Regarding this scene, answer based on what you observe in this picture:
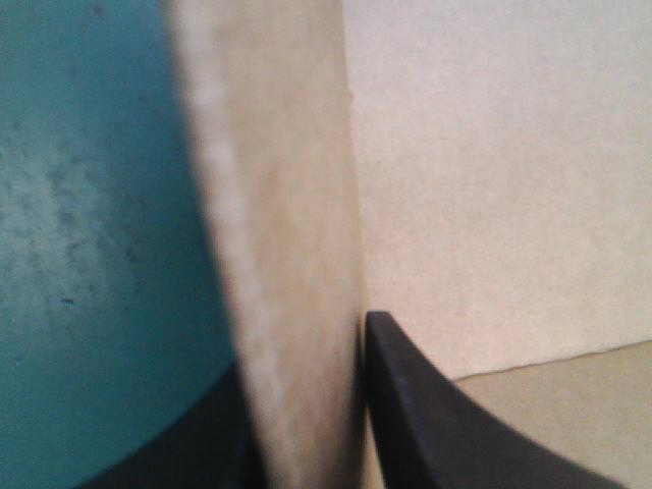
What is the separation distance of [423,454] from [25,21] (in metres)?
0.154

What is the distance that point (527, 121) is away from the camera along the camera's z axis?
167 mm

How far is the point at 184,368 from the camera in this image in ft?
0.594

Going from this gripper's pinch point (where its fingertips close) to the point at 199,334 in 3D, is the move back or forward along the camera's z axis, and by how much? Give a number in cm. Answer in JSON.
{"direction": "forward", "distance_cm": 5.8}

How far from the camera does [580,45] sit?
16.2 centimetres

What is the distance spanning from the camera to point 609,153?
0.172m

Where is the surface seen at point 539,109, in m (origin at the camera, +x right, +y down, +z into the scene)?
(0.071, -0.036, 0.166)

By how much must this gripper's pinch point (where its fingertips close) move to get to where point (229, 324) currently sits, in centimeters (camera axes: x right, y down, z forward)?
(-3.4, 0.6, 5.8)

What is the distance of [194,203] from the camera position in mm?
165

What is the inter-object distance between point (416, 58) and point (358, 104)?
2.3cm

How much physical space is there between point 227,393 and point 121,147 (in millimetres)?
102

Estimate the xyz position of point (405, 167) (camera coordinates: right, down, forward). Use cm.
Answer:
(2.8, -1.7, 16.5)

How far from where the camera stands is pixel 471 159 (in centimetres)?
16.7

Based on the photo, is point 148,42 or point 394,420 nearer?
point 394,420

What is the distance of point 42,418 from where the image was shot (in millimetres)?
181

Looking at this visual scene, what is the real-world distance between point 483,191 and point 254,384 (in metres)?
0.114

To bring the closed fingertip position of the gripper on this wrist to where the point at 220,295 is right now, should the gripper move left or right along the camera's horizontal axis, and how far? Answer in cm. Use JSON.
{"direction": "left", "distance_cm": 3.7}

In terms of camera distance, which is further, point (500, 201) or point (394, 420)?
point (500, 201)

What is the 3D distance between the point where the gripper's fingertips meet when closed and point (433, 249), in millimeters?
69

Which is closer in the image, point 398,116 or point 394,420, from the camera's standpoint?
point 394,420

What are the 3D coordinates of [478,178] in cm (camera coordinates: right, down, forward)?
(5.2, -1.4, 16.9)

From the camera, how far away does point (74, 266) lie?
0.167 metres

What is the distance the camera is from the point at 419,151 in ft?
0.540

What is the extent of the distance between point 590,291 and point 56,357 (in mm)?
190

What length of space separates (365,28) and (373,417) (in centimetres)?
11.0
